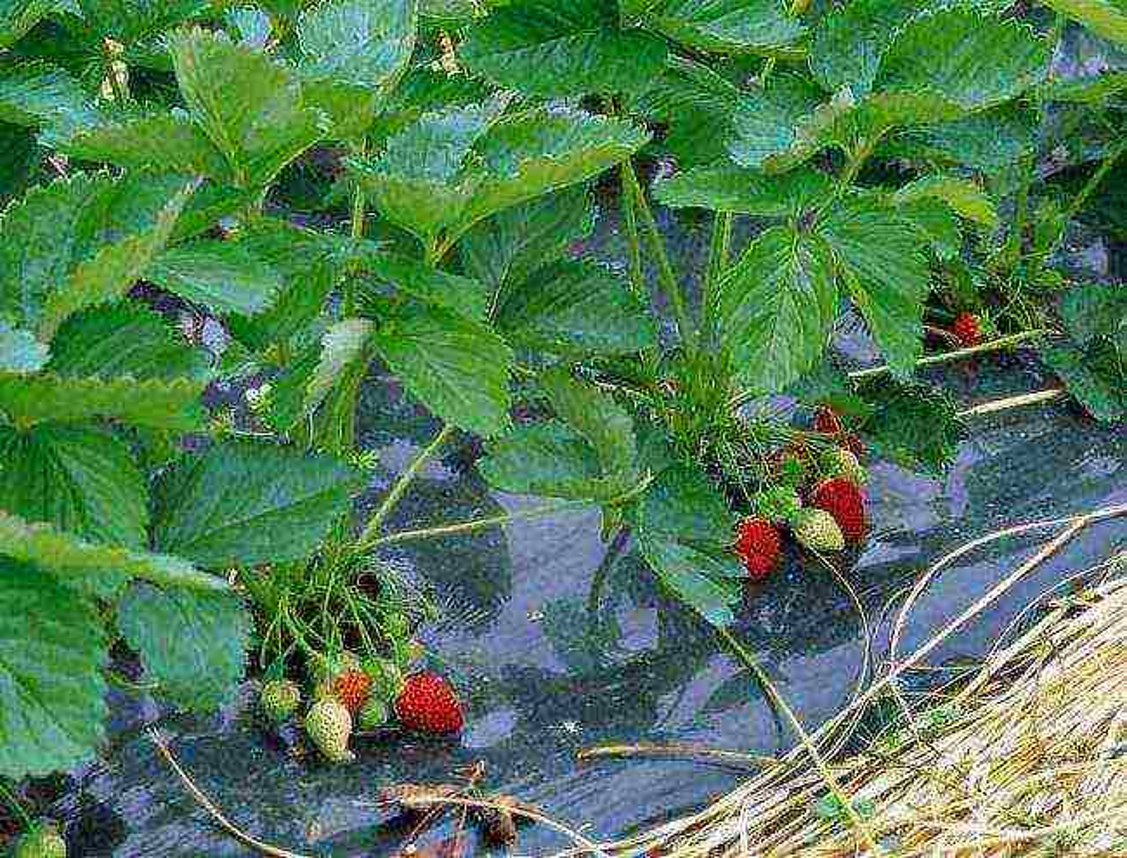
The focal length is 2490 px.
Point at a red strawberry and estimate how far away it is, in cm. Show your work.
Position in the image: (758, 546)
Edge pixels: (755, 519), (762, 579)
Size in the image = sqrt((762 - 755)^2 + (579 - 519)^2) = 60 px
True size ≈ 3.2 cm
Distance from the camera = focal length * true size / size in the image = 2490 * 3.2 / 60 = 132.8 cm
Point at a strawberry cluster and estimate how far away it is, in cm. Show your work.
Position in the image: (364, 702)
Edge pixels: (260, 704), (458, 702)
Size in the image = sqrt((458 - 260)^2 + (704 - 702)^2) = 198 px
True size ≈ 9.6 cm
Distance from the camera = focal length * true size / size in the image = 2490 * 9.6 / 198 = 120.7 cm
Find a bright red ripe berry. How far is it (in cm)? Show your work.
Position in the image: (429, 706)
Edge pixels: (403, 687), (460, 728)
Size in the image = sqrt((460 - 403)^2 + (728 - 687)^2) = 70 px
True size ≈ 3.4 cm
Distance from the camera = focal length * true size / size in the image = 2490 * 3.4 / 70 = 120.9 cm
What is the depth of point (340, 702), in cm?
119.4
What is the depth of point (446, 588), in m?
1.309
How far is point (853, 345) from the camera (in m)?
1.517
